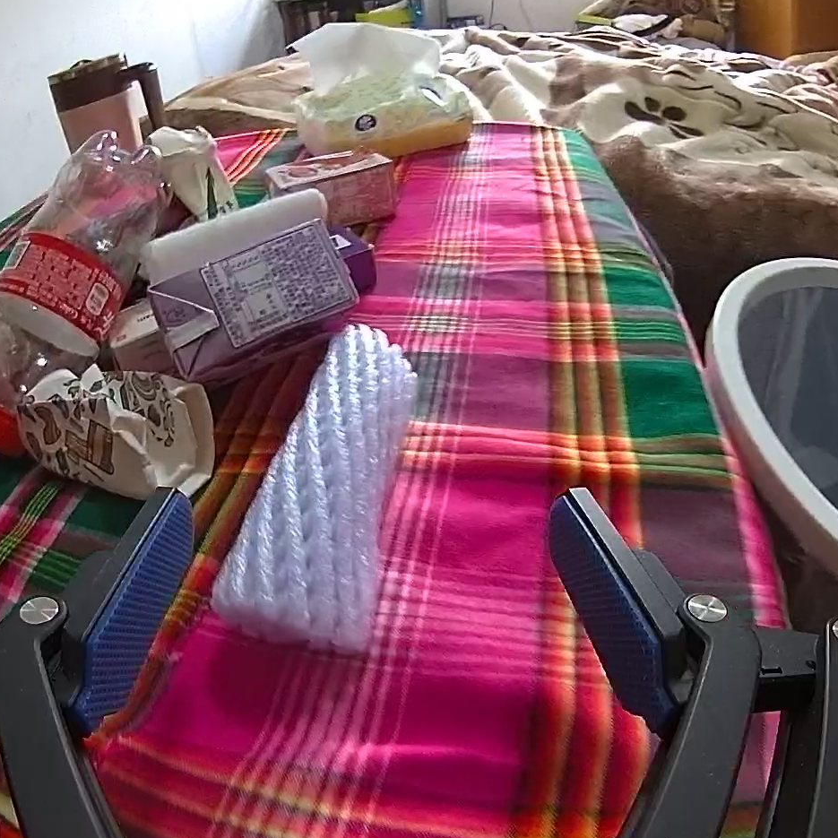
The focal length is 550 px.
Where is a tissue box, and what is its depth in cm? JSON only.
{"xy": [236, 313], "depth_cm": 18.9}
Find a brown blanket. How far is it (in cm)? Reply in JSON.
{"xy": [738, 159], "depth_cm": 59.0}
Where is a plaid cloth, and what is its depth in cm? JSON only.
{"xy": [460, 770], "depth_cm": 10.1}
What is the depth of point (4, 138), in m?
1.160
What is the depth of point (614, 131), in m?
0.642
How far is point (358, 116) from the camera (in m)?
0.400
